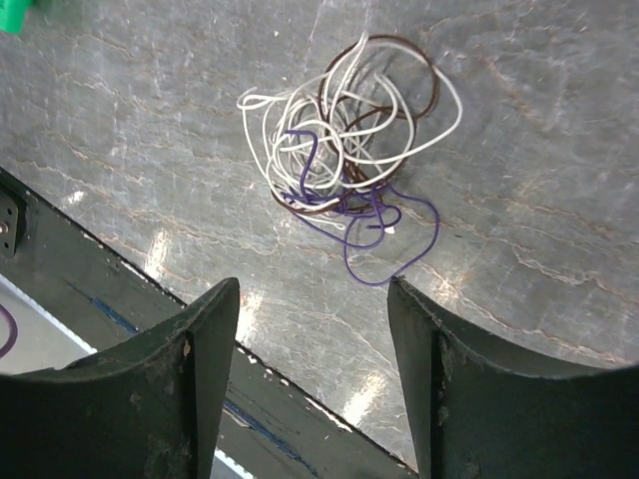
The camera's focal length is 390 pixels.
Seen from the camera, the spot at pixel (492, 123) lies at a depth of 20.4 centimetres.
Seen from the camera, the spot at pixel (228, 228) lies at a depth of 28.7 centimetres.
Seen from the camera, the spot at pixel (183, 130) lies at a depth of 27.7 centimetres.
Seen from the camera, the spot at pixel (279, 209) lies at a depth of 26.6 centimetres.
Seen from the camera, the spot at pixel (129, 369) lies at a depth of 6.8 centimetres.
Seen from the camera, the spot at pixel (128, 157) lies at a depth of 30.4 centimetres.
